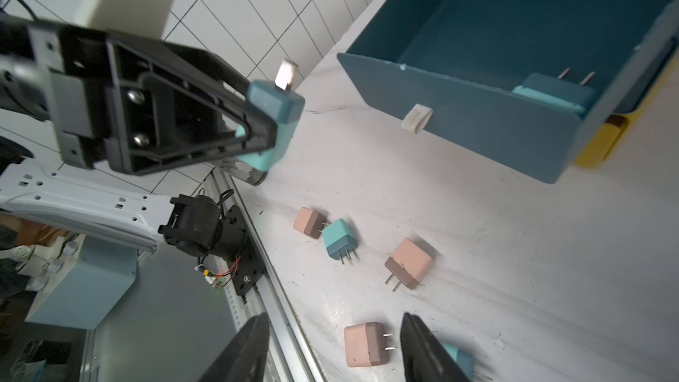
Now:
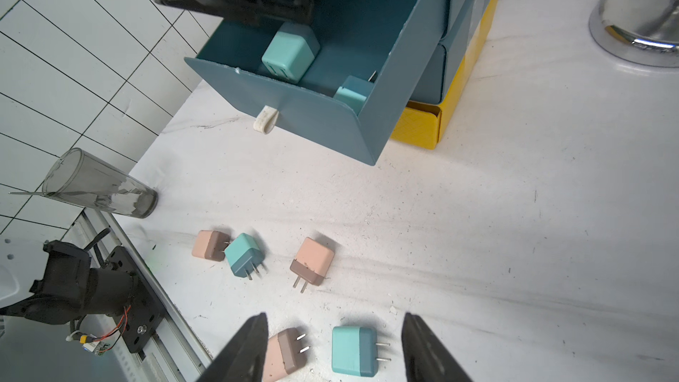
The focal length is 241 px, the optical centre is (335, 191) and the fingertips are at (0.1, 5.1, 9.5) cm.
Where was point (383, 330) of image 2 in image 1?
[483, 360]
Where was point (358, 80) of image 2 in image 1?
[546, 77]
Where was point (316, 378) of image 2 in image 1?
[397, 380]
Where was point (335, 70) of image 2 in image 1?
[504, 64]
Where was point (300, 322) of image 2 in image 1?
[387, 320]
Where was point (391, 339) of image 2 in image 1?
[493, 374]
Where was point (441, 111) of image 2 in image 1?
[627, 122]
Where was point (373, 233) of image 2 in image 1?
[484, 252]
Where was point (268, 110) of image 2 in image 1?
[421, 109]
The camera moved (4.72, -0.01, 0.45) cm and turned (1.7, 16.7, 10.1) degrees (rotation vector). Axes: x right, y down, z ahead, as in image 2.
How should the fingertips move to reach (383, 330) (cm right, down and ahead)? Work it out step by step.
Same point in image 1: (483, 360)
Lens distortion: small
Corrected for the turn = (483, 360) rotated by (-1.7, -16.7, -10.1) degrees = (424, 327)
Shift in x = 424 - 383 = 41 px
Pixels from centre = 424 - 335 = 89 px
Depth = (focal length * move right - pixels from centre * move ahead) / shift = (241 * 4.72 - 89 * 0.45) / 41 = (1137.52 - 40.05) / 41 = 1097.47 / 41 = 26.8 cm
Right of the camera ~ 5.4 cm
Down from the camera ~ 14.4 cm
From the fingertips = (right, down, depth) - fingertips = (5.4, 14.4, 26.8) - (0.1, 5.1, 9.5) = (5.3, 9.3, 17.3) cm
Between the fingers? no
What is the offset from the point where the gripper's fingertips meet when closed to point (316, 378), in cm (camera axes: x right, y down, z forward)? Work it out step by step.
Same point in image 1: (397, 380)
Lens distortion: small
Corrected for the turn = (397, 380) rotated by (-1.7, -16.7, -10.1) degrees = (358, 374)
Shift in x = 358 - 316 = 42 px
Pixels from centre = 358 - 335 = 23 px
Depth = (focal length * move right - pixels from centre * move ahead) / shift = (241 * 4.72 - 23 * 0.45) / 42 = (1137.52 - 10.35) / 42 = 1127.17 / 42 = 26.8 cm
Right of the camera ~ -2.1 cm
Down from the camera ~ 19.5 cm
From the fingertips = (right, down, depth) - fingertips = (-2.1, 19.5, 26.8) - (0.1, 5.1, 9.5) = (-2.2, 14.4, 17.3) cm
Between the fingers? no
